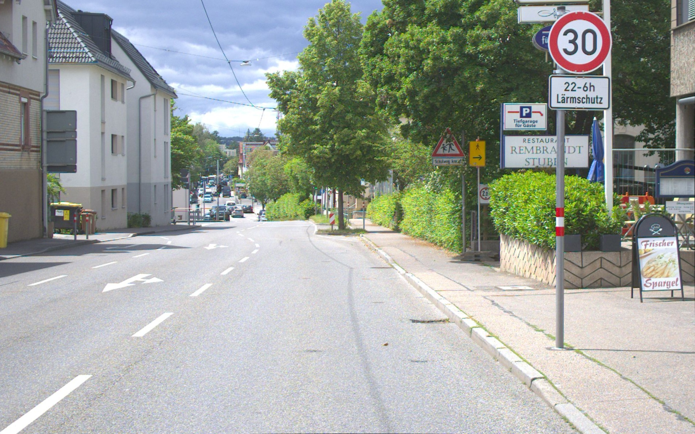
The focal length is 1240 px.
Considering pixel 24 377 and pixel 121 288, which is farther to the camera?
pixel 121 288

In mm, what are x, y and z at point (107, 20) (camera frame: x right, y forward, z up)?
(-12305, 64249, 9877)

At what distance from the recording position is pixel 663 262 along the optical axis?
55.0 ft

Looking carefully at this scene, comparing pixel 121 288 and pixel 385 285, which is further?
pixel 385 285

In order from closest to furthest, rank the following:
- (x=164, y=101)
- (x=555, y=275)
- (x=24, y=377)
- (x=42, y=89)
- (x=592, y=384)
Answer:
(x=592, y=384) → (x=24, y=377) → (x=555, y=275) → (x=42, y=89) → (x=164, y=101)

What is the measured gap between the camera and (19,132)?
40617 millimetres

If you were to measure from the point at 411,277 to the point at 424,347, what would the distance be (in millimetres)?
12296

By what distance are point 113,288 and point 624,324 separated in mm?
9857

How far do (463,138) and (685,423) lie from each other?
22742 millimetres

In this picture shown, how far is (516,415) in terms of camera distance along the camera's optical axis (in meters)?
9.15

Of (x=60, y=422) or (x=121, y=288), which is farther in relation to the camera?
(x=121, y=288)

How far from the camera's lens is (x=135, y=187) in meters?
68.5

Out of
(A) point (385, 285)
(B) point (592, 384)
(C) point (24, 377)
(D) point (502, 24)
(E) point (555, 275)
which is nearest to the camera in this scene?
(B) point (592, 384)

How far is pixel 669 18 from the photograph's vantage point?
1186 inches

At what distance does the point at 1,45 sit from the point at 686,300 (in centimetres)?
2521

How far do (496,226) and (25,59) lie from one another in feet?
57.5

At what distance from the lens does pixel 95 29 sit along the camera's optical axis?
6428 cm

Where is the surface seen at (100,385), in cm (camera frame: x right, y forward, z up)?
(-203, 1028, -142)

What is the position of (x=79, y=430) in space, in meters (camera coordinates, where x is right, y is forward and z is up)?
(-1.78, 8.29, -1.45)

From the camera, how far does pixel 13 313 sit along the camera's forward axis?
16536 millimetres

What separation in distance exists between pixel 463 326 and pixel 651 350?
155 inches

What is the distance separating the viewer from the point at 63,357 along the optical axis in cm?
1221

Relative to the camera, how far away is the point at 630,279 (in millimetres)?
19291
